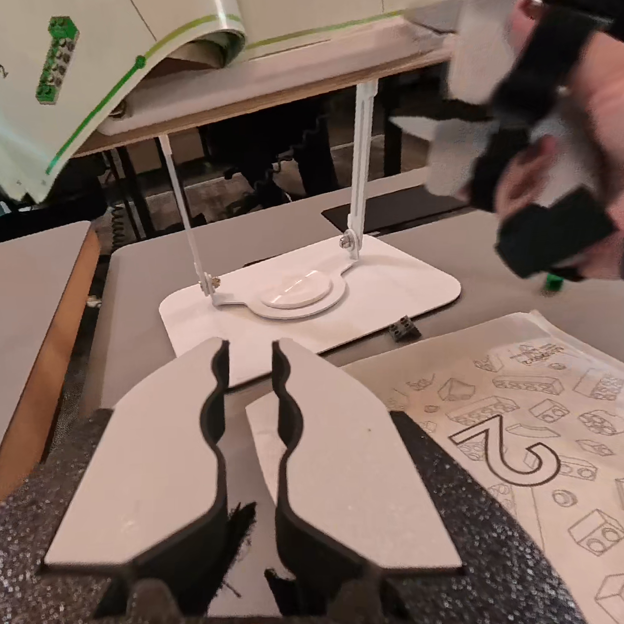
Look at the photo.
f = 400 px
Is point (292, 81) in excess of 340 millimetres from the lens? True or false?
False
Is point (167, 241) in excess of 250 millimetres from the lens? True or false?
True
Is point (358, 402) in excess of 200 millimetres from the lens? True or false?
False
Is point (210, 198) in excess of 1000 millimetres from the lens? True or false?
True
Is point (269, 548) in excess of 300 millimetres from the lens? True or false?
False
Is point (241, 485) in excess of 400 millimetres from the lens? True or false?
False
